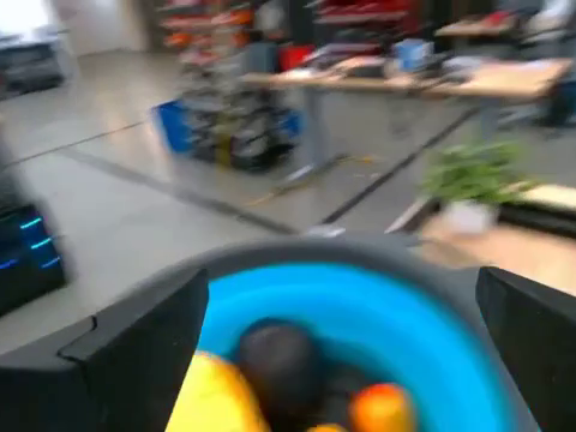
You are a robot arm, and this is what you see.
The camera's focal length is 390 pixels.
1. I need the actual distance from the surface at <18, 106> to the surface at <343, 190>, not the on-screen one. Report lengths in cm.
436.2 centimeters
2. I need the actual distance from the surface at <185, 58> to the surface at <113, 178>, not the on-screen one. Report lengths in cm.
121.1 centimeters
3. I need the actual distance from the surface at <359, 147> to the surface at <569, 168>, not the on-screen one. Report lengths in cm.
160.6 centimeters
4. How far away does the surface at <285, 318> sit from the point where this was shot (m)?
0.228 meters
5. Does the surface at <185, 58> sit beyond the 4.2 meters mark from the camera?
No
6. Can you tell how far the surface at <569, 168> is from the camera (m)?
2.568 meters
